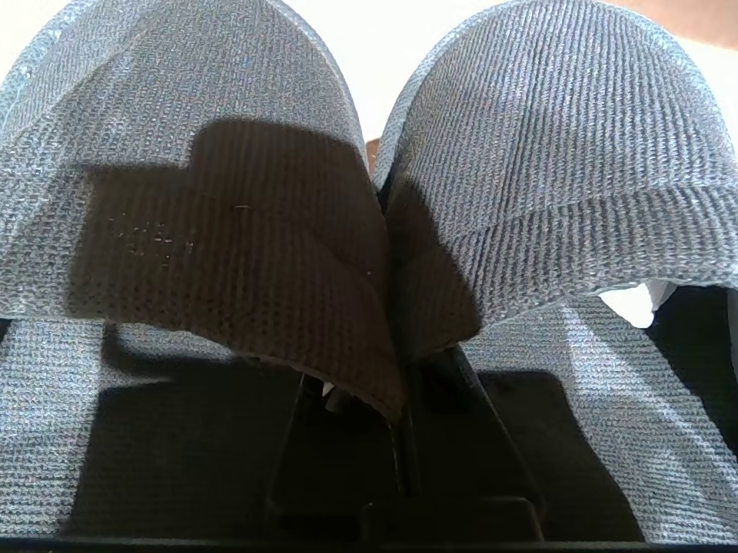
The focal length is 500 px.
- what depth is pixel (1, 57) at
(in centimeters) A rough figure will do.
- around 38 cm
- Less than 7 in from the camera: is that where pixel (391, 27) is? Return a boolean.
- false
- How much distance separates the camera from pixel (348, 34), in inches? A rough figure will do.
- around 15 in
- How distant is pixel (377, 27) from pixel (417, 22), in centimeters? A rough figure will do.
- around 3 cm
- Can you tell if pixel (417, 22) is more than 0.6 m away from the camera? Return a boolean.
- false
